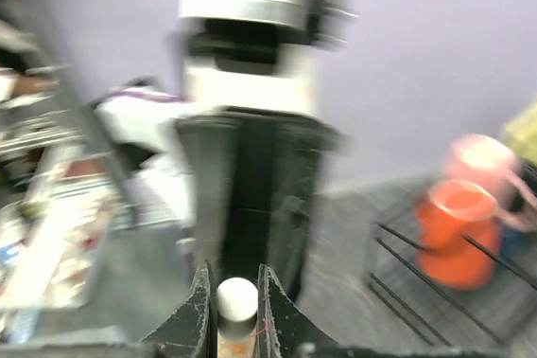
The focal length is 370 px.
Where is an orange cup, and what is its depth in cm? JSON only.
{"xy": [458, 209], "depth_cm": 40.2}
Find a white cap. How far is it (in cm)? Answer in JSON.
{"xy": [236, 292], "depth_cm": 12.5}
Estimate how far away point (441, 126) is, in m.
0.759
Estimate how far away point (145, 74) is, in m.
0.632
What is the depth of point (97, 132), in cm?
67.0
